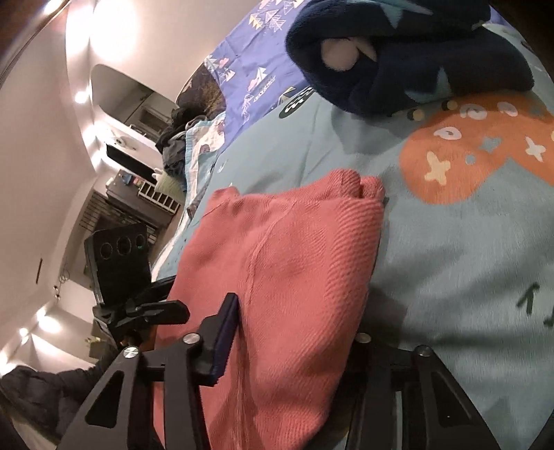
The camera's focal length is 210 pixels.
the surface at [411, 137] observed depth (mm) ... 105
foreground pick, the purple sheet at [252, 69] vs the surface at [257, 237] ... surface at [257, 237]
greater camera distance (the surface at [219, 103], the surface at [187, 275]) ... surface at [219, 103]
depth to the surface at [241, 376] (mm) ... 93
